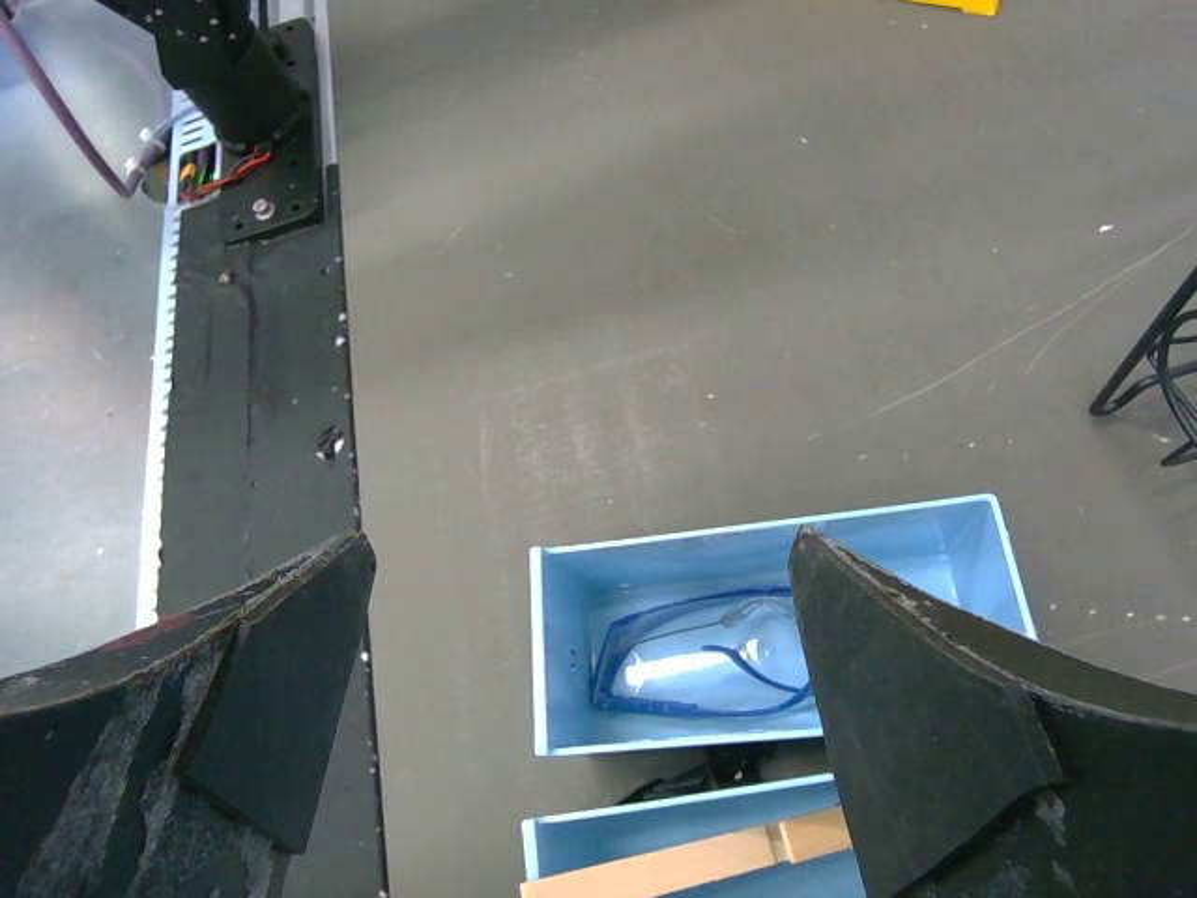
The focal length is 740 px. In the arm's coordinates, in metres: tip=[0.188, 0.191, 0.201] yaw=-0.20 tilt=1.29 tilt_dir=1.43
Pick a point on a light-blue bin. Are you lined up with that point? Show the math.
Light-blue bin: pixel (945, 543)
Where the gripper would land, going straight down: (664, 673)
Offset right in the picture ≈ 0.117 m
Offset up in the picture ≈ 0.044 m
Picture right, in the arm's axes = (cos(yaw), sin(yaw)) = (cos(-0.20), sin(-0.20)) = (0.980, -0.199)
Picture up, in the arm's axes = (-sin(yaw), cos(yaw)) = (0.199, 0.980)
Move = offset right × picture right + offset up × picture up = 0.117 × (0.980, -0.199) + 0.044 × (0.199, 0.980) = (0.123, 0.020) m
New position = tip + move = (0.188, 0.191) + (0.123, 0.020) = (0.311, 0.211) m
Distance to move = √(0.123² + 0.020²) = 0.125 m
Lined up (within 0.02 m)? 0.125 ≥ 0.02, so no
